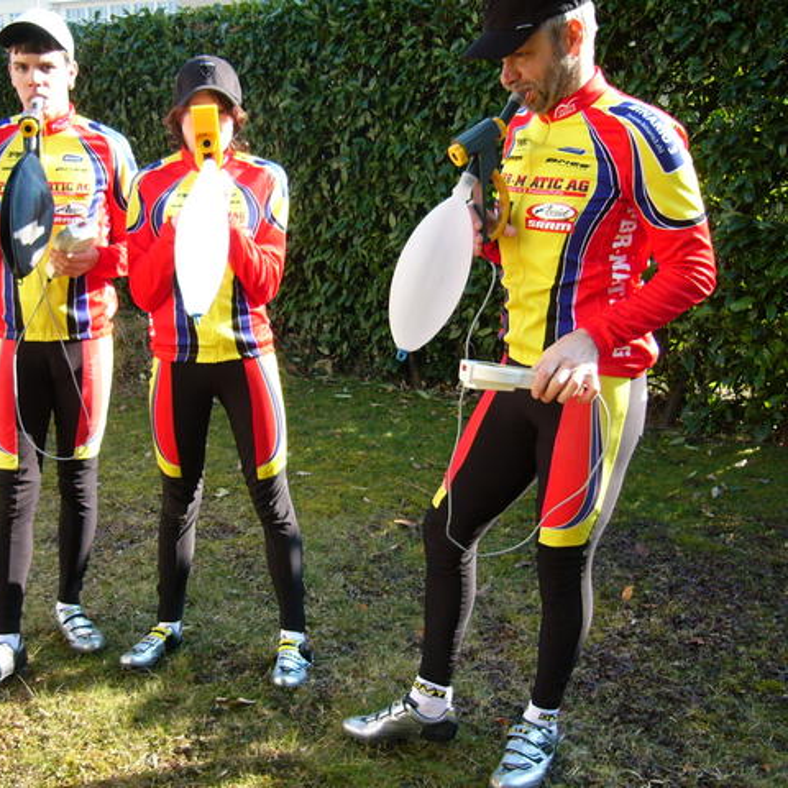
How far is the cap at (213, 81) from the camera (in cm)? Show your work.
Endpoints: (174, 84), (240, 84)
Real size ≈ 16.9 cm
Size in pixels = 240 - 174 = 66 px
Focal length ≈ 1060 px
Distance = focal length × real size / size in pixels = 1060 × 16.9 / 66 = 271.4 cm
